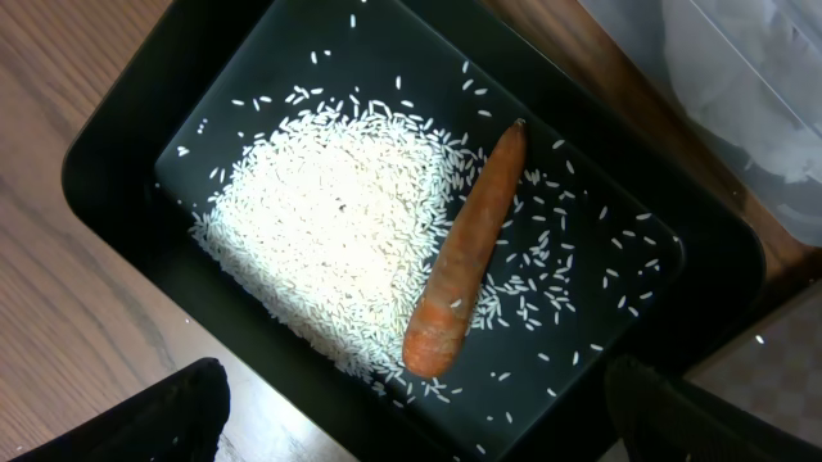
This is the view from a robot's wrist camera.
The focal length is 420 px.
1. Taking the camera as the origin, where is the carrot? Express it as x, y, z in cm along x forward, y left, z up.
(19.4, -1.2, -4.0)
